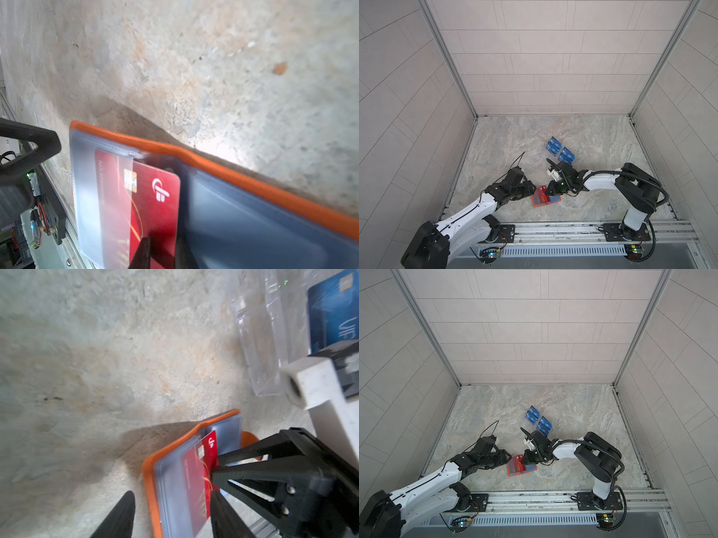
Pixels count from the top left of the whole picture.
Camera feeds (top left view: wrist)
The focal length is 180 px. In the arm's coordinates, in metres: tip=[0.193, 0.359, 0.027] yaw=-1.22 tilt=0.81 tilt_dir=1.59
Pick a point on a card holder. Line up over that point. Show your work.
Card holder: pixel (272, 191)
Going straight down, the gripper lands at: (157, 247)
Gap right in the picture ≈ 0.046 m
Gap up in the picture ≈ 0.041 m
Picture right, in the arm's axes = (cos(yaw), sin(yaw)) = (cos(-1.22), sin(-1.22)) = (0.344, -0.939)
Picture up, in the arm's axes = (-sin(yaw), cos(yaw)) = (0.939, 0.344)
Move = gap right × picture right + gap up × picture up = 0.046 × (0.344, -0.939) + 0.041 × (0.939, 0.344) = (0.054, -0.029) m
Goal = tip + move = (0.193, 0.359) + (0.054, -0.029) = (0.247, 0.330) m
Distance to move = √(0.054² + (-0.029)²) = 0.061 m
Lined up already (within 0.02 m)? 0.061 ≥ 0.02, so no
